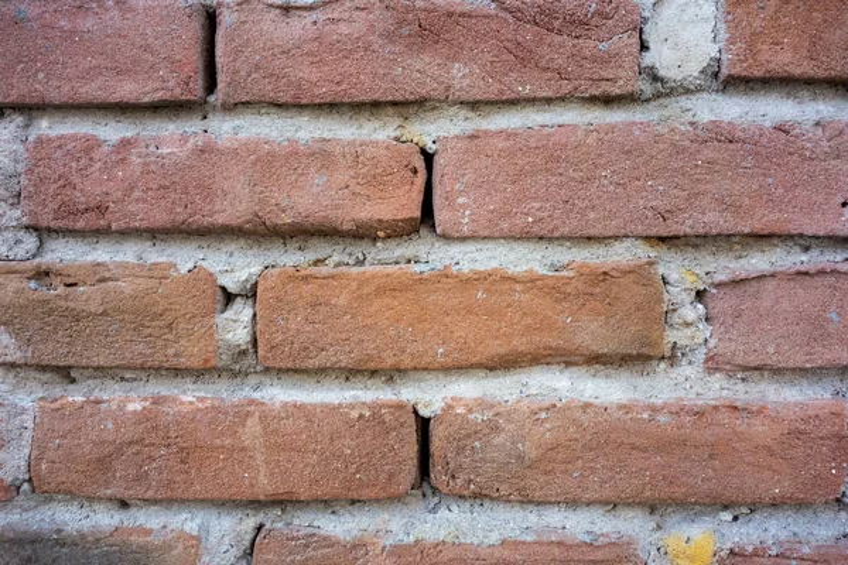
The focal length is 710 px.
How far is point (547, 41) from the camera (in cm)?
37.0
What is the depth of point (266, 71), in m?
0.377
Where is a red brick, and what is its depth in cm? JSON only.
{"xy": [458, 318], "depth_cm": 37.7}
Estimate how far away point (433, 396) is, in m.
0.387
